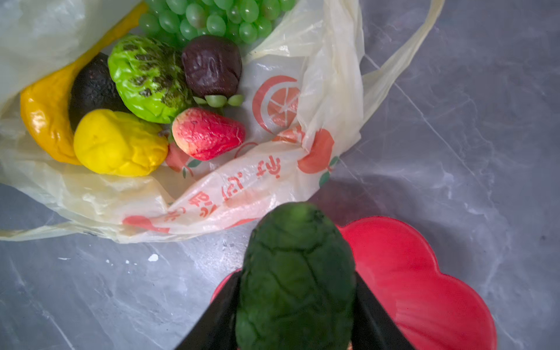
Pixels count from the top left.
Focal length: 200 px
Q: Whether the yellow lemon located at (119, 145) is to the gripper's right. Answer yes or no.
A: no
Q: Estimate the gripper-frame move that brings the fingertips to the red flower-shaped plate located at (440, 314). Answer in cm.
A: 13.7 centimeters right, 10.4 centimeters down, 4.1 centimeters forward
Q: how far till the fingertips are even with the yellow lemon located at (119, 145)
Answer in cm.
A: 10.9 centimeters
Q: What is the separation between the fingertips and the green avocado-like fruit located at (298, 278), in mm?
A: 30 millimeters
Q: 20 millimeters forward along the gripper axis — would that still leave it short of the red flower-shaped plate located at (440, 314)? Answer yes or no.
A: yes
